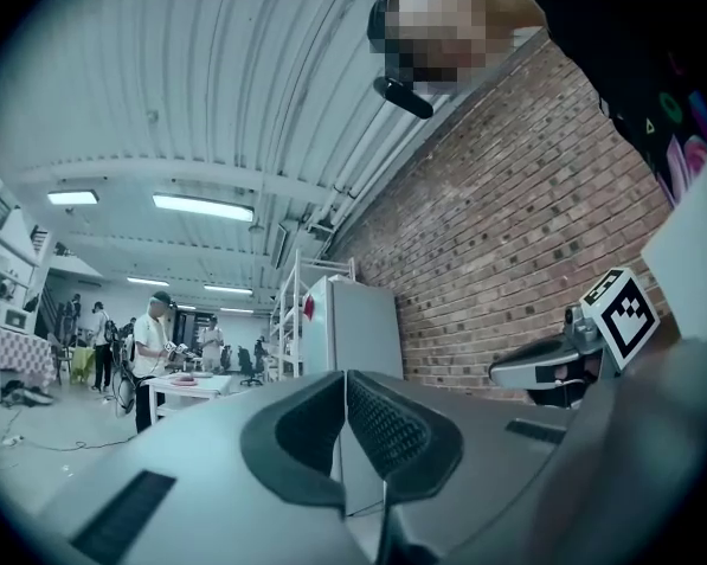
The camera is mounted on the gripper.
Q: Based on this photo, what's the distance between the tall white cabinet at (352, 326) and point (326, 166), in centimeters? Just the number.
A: 177.9
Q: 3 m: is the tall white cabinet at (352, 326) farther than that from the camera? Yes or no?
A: No
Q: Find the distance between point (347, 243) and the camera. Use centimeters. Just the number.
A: 235.0
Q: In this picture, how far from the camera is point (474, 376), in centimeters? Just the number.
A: 78.9
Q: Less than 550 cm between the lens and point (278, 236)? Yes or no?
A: Yes
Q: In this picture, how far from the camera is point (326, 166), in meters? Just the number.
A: 1.814
